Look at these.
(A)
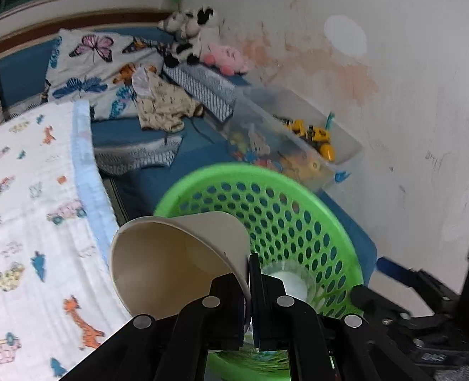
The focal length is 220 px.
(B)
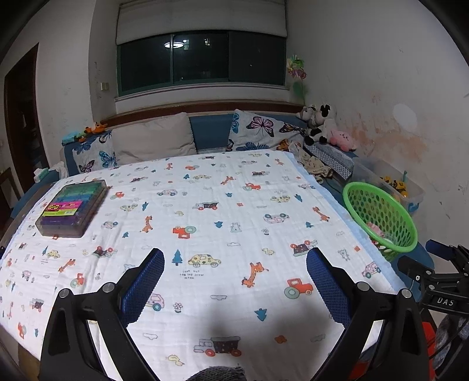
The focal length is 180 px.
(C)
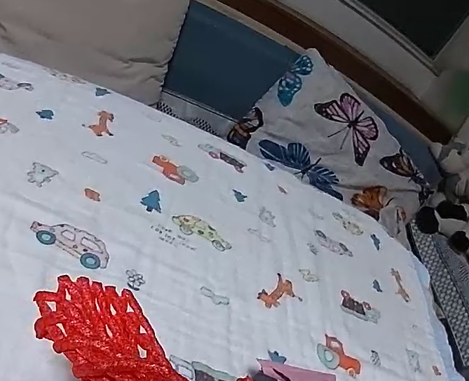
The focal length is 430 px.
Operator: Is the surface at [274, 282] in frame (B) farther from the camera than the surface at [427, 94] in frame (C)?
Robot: No
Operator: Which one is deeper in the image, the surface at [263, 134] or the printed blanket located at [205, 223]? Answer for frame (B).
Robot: The surface at [263, 134]
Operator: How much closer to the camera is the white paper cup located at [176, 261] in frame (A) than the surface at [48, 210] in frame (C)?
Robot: 0.127 metres
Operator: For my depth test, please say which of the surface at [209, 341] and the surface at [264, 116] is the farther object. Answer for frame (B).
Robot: The surface at [264, 116]
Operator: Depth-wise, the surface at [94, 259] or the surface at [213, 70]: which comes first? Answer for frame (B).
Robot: The surface at [94, 259]
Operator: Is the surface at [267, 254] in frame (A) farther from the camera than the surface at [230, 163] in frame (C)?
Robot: No
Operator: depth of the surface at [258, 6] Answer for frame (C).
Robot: 1.365 metres
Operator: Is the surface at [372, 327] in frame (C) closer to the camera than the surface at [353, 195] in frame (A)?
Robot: Yes
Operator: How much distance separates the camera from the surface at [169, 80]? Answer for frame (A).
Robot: 0.979 metres
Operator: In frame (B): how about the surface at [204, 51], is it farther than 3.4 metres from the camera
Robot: No
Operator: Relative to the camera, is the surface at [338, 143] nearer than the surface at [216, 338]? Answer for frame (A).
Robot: No
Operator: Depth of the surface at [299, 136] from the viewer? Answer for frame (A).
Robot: 0.580 metres
